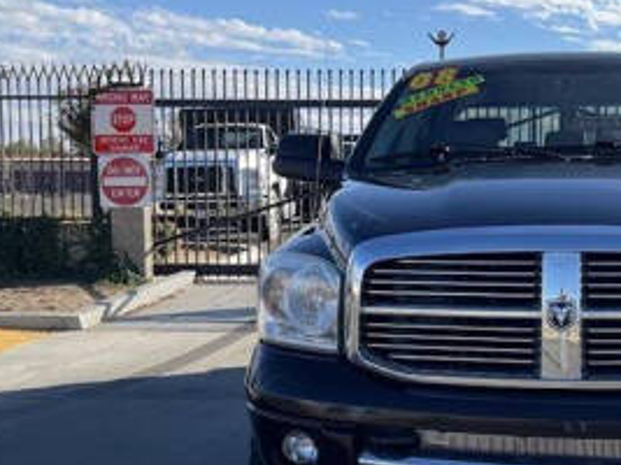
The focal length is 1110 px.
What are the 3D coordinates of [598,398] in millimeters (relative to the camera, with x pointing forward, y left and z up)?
(2978, -796, -460)

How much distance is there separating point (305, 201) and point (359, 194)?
10823 mm

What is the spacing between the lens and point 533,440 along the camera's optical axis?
9.63ft

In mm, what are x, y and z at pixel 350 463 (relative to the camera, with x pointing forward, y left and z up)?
(3104, -111, -651)

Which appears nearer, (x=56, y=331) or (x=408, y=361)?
(x=408, y=361)

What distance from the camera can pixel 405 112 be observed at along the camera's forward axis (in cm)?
474

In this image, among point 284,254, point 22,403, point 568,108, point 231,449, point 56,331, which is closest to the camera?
point 284,254

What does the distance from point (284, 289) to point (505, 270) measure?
0.71 meters

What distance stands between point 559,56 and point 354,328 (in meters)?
2.20

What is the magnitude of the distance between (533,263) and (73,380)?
561 centimetres

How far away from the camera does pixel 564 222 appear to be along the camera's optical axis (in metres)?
3.12

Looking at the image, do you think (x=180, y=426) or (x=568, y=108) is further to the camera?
(x=180, y=426)

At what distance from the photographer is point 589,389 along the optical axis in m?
2.99

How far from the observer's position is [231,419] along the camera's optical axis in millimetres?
6600

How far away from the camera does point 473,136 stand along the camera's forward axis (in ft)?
14.2

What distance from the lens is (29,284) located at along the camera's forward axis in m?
13.0

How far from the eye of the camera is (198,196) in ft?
48.9

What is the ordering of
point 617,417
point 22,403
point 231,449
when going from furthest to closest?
1. point 22,403
2. point 231,449
3. point 617,417

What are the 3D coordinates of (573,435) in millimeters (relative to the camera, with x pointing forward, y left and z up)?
(2902, -706, -549)

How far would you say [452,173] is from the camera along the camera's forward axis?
391 centimetres

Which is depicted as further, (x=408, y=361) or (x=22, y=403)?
(x=22, y=403)

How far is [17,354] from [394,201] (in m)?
6.37

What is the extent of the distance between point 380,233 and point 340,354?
0.38 meters
